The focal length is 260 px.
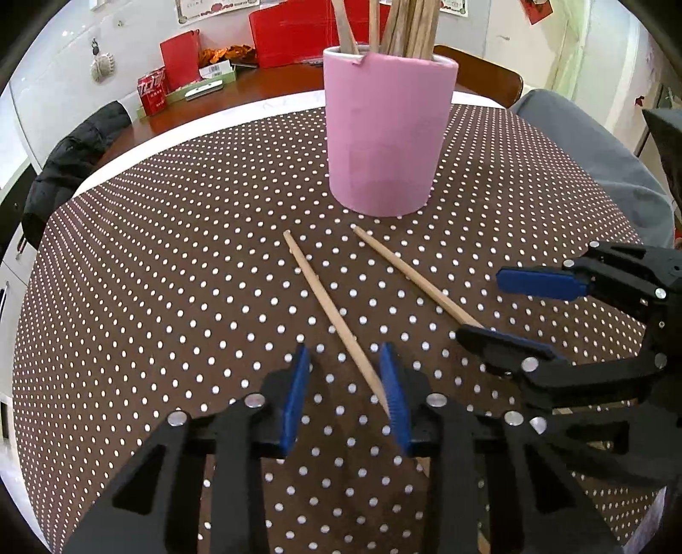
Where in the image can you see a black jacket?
(70, 157)

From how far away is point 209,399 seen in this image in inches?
4.49

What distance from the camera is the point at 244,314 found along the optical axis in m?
0.140

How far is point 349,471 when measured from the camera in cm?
9.8

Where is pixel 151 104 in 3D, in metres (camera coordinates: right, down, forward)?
(-0.461, -0.434, 0.388)

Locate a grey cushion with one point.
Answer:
(597,157)

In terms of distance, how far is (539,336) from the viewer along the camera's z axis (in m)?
0.129

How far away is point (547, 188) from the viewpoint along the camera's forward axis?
0.211 meters

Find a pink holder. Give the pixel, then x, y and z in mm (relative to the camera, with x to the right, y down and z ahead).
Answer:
(390,132), at (26, -83, 124)

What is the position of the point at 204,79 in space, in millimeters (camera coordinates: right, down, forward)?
(-377, -561, 473)

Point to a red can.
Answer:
[152, 91]

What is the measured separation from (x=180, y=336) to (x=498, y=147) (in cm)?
37.2

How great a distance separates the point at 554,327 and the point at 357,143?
0.172 meters

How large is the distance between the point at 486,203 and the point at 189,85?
80.7cm

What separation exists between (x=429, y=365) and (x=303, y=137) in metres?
0.248

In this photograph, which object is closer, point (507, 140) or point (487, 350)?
point (487, 350)

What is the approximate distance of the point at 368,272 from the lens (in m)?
0.154

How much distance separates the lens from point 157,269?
15.6 centimetres

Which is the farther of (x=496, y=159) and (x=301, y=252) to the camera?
(x=496, y=159)

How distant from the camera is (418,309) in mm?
141

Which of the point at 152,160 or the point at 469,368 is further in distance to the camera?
the point at 152,160
